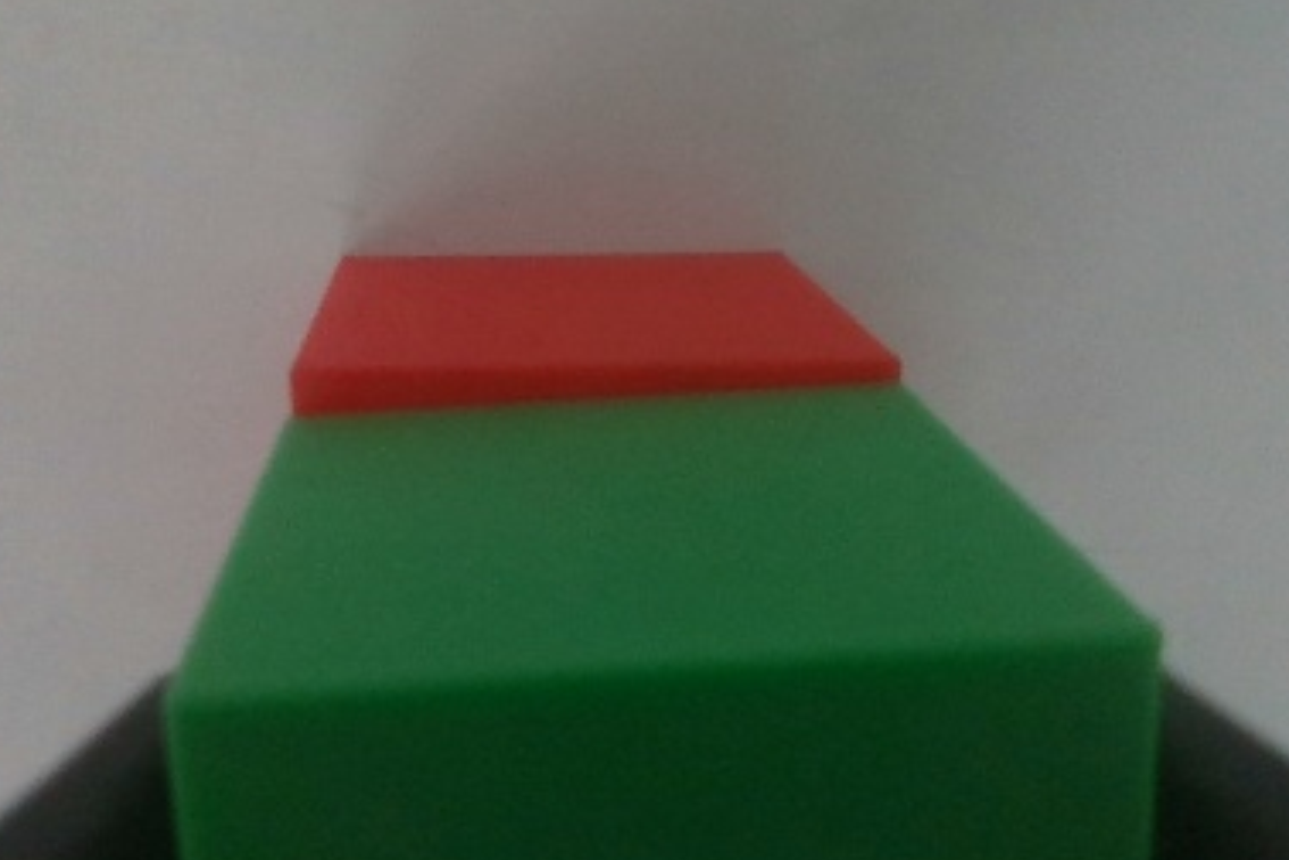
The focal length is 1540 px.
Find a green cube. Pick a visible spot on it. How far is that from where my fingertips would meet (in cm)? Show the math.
Where the fingertips would meet: pixel (669, 757), depth ≈ 11.9 cm
Green cube: pixel (659, 697), depth ≈ 8.1 cm
Forward = object depth − fingertip depth = 8.1 − 11.9 = -3.8 cm
Right of the fingertips ≈ -0.2 cm
Down from the fingertips ≈ -1.2 cm
Straight-line distance = √(forward² + right² + down²) = √((-3.8)² + (-0.2)² + (-1.2)²) = 4.0 cm
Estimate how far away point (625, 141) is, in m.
0.158
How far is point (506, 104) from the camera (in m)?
0.156
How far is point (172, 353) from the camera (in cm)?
15.9
